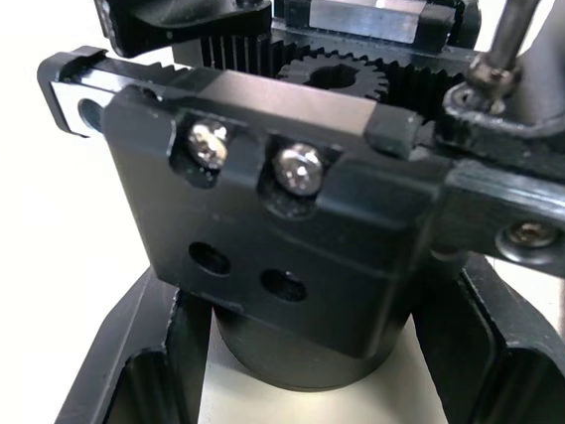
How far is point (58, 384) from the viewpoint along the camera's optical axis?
0.086 metres

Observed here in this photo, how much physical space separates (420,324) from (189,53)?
68 millimetres

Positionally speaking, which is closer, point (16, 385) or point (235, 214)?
point (235, 214)

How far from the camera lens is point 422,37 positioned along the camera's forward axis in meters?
0.064

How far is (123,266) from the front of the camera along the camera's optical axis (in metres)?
0.106

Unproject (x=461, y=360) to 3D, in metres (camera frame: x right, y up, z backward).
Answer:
(0.030, -0.025, -0.066)

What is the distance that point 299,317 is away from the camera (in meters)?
0.051

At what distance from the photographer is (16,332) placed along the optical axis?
9.3 centimetres

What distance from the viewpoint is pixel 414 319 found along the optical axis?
0.080 m

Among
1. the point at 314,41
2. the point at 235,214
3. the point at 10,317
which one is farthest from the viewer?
the point at 10,317

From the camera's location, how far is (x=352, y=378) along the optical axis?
3.21 inches

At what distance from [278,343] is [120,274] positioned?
5.5 cm

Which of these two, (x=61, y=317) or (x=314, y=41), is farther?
(x=61, y=317)

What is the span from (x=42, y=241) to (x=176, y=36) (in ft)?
0.269

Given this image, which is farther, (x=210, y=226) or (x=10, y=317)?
(x=10, y=317)

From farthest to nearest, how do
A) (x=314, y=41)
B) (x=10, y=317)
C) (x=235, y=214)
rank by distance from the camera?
(x=10, y=317) → (x=314, y=41) → (x=235, y=214)

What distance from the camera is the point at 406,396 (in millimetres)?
85

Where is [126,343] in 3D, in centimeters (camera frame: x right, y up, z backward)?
(-2.3, -2.0, -5.8)

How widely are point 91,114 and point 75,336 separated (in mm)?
58

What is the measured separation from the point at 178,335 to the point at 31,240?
7.5 centimetres

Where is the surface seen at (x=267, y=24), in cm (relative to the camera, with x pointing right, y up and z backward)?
(-0.3, 3.3, -6.8)

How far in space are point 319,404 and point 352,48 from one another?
7.1 centimetres

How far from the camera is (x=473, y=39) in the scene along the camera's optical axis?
6.6cm
